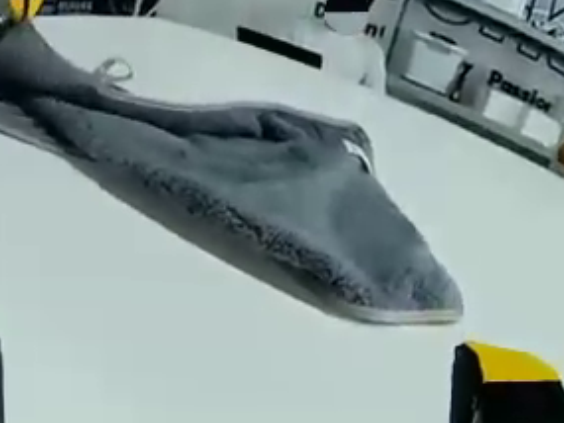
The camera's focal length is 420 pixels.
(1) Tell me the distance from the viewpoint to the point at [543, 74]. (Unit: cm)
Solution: Around 224 cm.
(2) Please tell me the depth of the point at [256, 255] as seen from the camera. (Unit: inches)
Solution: 12 in, roughly.
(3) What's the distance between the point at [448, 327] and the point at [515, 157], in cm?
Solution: Close to 88 cm.
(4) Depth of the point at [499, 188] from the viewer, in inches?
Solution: It's roughly 26 in from the lens.
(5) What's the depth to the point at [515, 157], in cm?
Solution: I'd say 98 cm.
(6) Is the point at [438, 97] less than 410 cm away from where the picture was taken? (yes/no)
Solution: yes
